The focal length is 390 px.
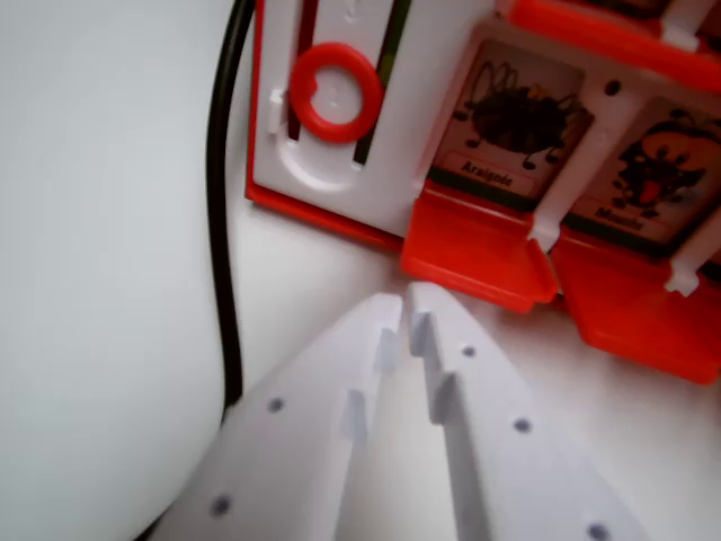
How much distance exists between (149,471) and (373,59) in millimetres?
113

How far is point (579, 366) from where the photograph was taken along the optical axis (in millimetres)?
104

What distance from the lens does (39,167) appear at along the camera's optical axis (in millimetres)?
112

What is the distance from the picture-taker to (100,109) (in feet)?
0.376

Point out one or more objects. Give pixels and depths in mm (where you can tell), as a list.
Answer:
- red ring slider (335,90)
- spider card (513,118): 80 mm
- black cable (220,225)
- white tabletop (101,282): 108 mm

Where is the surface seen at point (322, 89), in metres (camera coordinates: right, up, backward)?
(-0.009, 0.035, -0.081)

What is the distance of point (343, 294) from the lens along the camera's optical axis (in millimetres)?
107

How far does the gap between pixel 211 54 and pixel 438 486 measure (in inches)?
5.38

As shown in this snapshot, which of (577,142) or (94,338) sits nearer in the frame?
(577,142)

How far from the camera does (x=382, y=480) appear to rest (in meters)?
0.100

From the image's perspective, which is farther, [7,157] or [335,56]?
[7,157]

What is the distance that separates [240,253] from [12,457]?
8.1 cm

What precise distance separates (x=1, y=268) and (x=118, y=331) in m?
0.039

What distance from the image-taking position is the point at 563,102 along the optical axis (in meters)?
0.075

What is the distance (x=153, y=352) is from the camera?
0.346 feet

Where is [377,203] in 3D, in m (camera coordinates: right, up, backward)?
(0.003, 0.013, -0.093)

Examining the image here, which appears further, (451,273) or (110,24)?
(110,24)

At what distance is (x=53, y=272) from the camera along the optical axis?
0.108 meters
